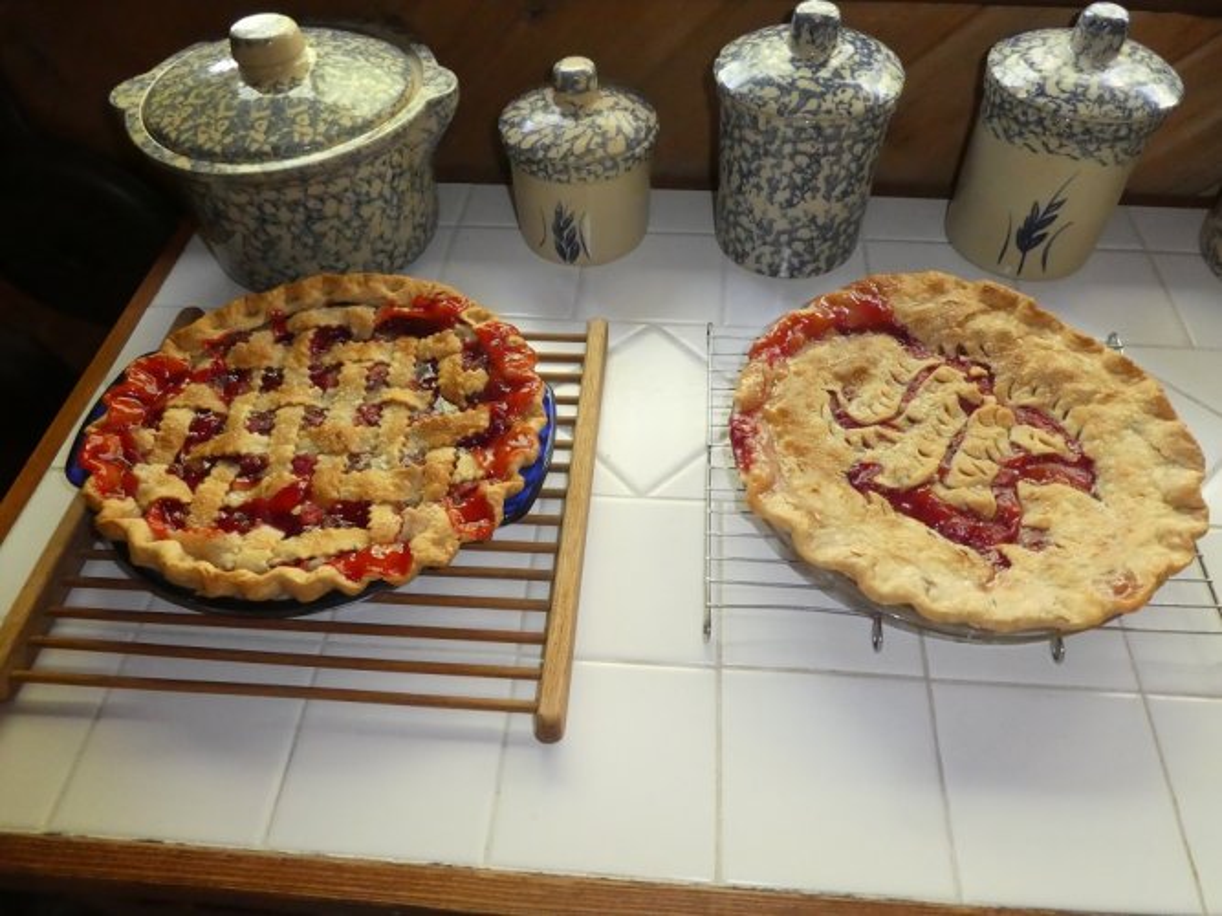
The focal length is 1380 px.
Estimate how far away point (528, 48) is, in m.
1.035
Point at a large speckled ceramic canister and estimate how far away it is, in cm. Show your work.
Pixel: (297, 145)
Endpoints: (110, 98), (433, 178)
Span in pixels = √((433 - 110)² + (178 - 98)²) = 333 px
Physical span ≈ 21.8 cm
Depth = focal length × physical span / span in pixels = 1380 × 21.8 / 333 = 90.3 cm
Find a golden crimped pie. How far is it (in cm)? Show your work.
Pixel: (968, 457)
Endpoints: (741, 376), (1199, 534)
Span in pixels = √((1199 - 741)² + (534 - 376)²) = 484 px
Physical span ≈ 28.8 cm
Depth = focal length × physical span / span in pixels = 1380 × 28.8 / 484 = 82.1 cm
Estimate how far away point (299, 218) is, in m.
0.922
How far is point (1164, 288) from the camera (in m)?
0.993
